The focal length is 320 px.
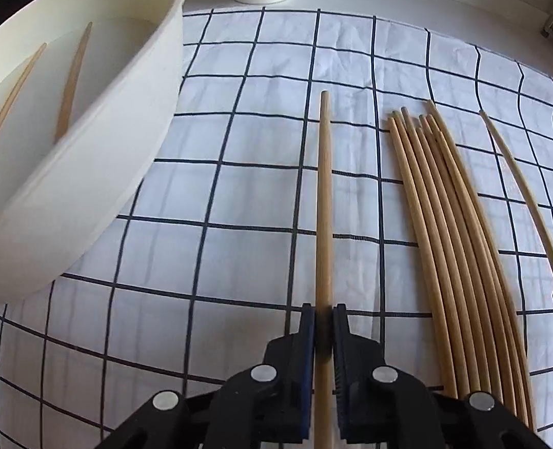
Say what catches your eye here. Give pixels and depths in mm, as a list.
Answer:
- white oval tub [66,177]: 96 mm
- cloth [232,197]: 163 mm

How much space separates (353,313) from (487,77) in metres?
0.220

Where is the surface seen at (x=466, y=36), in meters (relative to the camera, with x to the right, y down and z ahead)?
(0.194, -0.208, 0.249)

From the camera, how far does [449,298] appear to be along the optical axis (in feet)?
0.440

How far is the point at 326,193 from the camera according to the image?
14.5cm

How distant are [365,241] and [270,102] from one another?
0.347ft

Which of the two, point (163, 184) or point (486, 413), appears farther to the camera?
point (163, 184)

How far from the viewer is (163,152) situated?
0.177 m

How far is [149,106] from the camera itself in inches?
4.99

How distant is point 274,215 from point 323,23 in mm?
165

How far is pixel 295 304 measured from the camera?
14.0 cm

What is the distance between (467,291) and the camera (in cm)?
13.6

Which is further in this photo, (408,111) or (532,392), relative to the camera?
(408,111)

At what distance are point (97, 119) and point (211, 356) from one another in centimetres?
10.8

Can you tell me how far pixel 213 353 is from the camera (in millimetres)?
132

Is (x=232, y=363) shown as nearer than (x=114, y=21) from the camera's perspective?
Yes

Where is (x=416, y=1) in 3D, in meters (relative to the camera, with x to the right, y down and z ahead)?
(0.152, -0.265, 0.274)

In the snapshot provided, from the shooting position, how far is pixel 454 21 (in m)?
0.261
